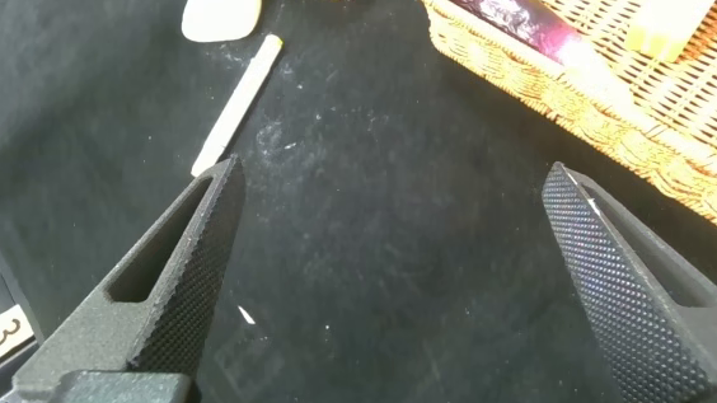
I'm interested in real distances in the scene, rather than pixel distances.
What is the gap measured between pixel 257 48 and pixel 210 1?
86 millimetres

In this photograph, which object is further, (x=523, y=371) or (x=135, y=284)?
(x=523, y=371)

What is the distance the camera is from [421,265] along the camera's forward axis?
304 mm

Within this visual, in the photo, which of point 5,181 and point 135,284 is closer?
point 135,284

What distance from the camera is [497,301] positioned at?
0.279 meters

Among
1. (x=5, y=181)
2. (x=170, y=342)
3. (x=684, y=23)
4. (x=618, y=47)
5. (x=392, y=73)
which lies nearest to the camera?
(x=170, y=342)

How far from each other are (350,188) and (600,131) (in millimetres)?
183

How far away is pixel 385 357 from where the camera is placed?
298 mm

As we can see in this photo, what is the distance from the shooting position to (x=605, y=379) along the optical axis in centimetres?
24.6

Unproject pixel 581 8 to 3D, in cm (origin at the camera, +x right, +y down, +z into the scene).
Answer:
(16.4, -14.2, 29.6)

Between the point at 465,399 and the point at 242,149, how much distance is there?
281 mm

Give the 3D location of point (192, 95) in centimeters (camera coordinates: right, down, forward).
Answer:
(-17.3, -11.0, 43.0)

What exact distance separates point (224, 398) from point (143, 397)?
0.316 meters

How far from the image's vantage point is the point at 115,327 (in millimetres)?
72

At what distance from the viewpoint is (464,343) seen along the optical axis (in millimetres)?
280

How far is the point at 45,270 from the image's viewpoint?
1.474 ft

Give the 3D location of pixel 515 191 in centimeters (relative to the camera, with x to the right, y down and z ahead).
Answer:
(11.1, -0.7, 29.1)

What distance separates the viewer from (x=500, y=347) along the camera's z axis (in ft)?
0.890

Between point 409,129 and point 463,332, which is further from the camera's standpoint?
point 409,129

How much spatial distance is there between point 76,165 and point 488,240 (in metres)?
0.455

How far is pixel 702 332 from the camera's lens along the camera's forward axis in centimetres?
7.8

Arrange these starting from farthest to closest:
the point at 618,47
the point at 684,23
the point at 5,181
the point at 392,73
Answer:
the point at 5,181, the point at 392,73, the point at 618,47, the point at 684,23

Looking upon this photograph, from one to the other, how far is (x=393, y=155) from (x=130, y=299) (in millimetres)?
268
